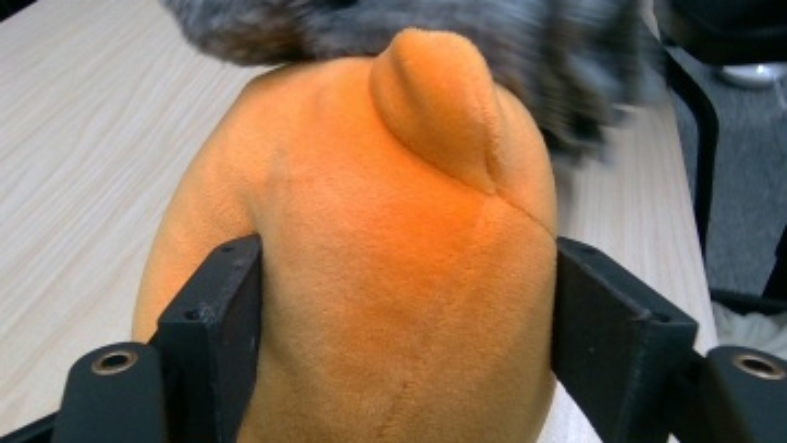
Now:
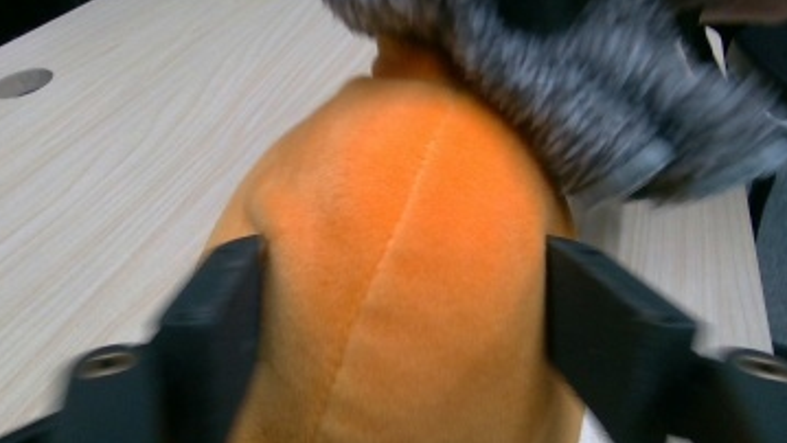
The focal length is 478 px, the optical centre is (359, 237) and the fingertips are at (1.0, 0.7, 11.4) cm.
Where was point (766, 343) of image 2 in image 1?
[704, 298]
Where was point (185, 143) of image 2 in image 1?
[113, 153]
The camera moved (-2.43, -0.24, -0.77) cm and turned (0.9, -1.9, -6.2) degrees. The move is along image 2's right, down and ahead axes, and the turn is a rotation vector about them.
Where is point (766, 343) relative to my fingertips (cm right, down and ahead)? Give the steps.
Same point in image 1: (704, 298)
Lens distortion: small
Corrected for the turn = (704, 298) rotated by (-0.9, 1.9, 6.2) degrees = (720, 346)
Parallax in x = 720 - 766 = -46 px
Pixels from centre = 720 - 359 = 361 px
Depth = (focal length × move right - pixels from centre × move ahead) / parallax = (478 × (-2.43) - 361 × (-0.77)) / (-46) = (-1161.54 - (-277.97)) / (-46) = -883.57 / (-46) = 19.2 cm
Right of the camera ≈ 16.5 cm
Down from the camera ≈ 4.3 cm
Offset = (right, down, depth) - fingertips = (16.5, 4.3, 19.2) - (1.0, 0.7, 11.4) = (15.5, 3.6, 7.8) cm
Is that point where the fingertips would close? no
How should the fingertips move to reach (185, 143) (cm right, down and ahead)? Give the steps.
Same point in image 1: (113, 153)
Lens distortion: small
Corrected for the turn = (113, 153) rotated by (-0.9, 1.9, 6.2) degrees = (143, 137)
Parallax in x = 143 - 185 = -42 px
Pixels from centre = 143 - 359 = -216 px
Depth = (focal length × move right - pixels from centre × move ahead) / parallax = (478 × (-2.43) - (-216) × (-0.77)) / (-42) = (-1161.54 - 166.32) / (-42) = -1327.86 / (-42) = 31.6 cm
Right of the camera = (x - centre x) × depth / focal length = (185 - 359) × 31.6 / 478 = -11.5 cm
Down from the camera = (y - centre y) × depth / focal length = (143 - 237) × 31.6 / 478 = -6.2 cm
Offset = (right, down, depth) - fingertips = (-11.5, -6.2, 31.6) - (1.0, 0.7, 11.4) = (-12.5, -6.9, 20.2) cm
Is that point where the fingertips would close? no
